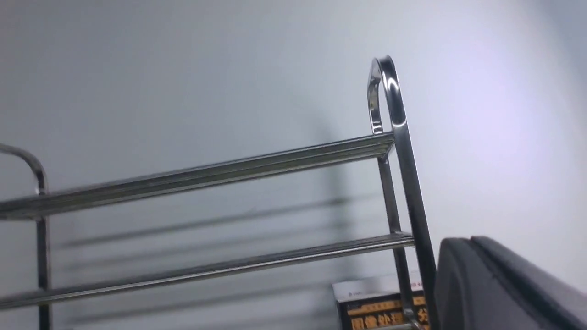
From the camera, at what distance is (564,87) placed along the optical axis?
86.6 cm

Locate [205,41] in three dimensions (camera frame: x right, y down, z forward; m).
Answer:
(-0.207, -0.298, 0.973)

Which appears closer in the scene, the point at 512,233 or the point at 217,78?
the point at 512,233

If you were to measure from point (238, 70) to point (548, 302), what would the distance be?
920 millimetres

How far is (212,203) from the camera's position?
0.877 metres

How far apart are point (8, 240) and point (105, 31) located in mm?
525

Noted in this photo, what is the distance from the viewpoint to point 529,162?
0.836 metres

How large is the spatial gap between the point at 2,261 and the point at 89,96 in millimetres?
403

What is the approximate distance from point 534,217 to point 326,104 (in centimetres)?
46.7

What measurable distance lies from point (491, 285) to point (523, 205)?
0.837 meters

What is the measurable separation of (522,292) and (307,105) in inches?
32.81

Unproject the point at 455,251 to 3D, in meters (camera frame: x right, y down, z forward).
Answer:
(0.042, 0.021, 0.108)

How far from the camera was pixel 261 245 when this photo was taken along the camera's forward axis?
2.757ft

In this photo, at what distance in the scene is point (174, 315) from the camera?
0.800 meters

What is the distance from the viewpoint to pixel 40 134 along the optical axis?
96.6 cm

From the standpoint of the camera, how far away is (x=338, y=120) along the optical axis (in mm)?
888

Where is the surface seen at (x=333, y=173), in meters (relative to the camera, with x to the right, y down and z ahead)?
(0.081, 0.009, 0.854)

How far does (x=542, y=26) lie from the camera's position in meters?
0.900

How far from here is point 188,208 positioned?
34.58 inches
